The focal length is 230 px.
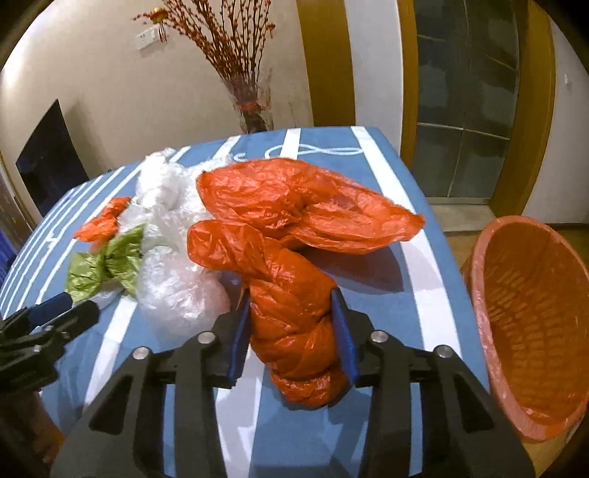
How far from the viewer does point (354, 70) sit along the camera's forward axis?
630 mm

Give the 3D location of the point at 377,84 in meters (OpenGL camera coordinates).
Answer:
(0.313, 0.582, -0.655)

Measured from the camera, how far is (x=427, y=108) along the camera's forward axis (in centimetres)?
91.3

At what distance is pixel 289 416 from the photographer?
103mm

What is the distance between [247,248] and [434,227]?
18.1cm

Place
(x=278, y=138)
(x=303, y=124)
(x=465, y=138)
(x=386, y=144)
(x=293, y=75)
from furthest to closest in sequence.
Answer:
(x=465, y=138), (x=303, y=124), (x=293, y=75), (x=278, y=138), (x=386, y=144)

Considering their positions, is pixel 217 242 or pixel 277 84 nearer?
pixel 217 242

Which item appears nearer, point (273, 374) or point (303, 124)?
point (273, 374)

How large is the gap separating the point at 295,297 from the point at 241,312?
2.7cm

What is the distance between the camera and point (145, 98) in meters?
0.714

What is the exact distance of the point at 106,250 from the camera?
0.167 m

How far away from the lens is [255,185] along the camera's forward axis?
180mm

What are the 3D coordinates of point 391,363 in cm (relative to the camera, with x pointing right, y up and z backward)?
(3.2, -4.1, -6.2)

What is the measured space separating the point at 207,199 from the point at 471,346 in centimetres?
23.1

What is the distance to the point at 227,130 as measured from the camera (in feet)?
2.797

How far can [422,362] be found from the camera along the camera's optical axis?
0.065m

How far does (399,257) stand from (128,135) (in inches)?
50.17

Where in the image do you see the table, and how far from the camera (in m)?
[368,294], 0.156 m
